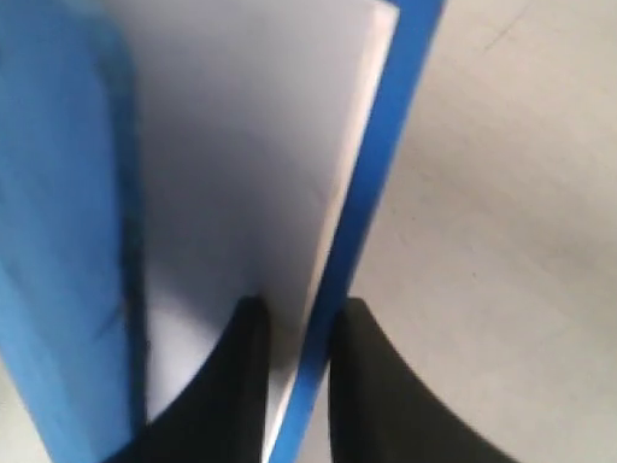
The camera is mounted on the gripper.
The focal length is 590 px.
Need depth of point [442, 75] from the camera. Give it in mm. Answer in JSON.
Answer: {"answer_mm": 162}
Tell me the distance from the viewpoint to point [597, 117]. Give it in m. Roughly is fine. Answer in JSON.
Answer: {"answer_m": 0.13}
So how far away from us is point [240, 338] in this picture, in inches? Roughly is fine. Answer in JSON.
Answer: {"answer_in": 4}
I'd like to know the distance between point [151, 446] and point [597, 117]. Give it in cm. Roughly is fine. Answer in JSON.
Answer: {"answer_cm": 11}
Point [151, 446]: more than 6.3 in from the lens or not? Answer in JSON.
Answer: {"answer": false}
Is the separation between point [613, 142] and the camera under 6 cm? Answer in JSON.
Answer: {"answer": false}
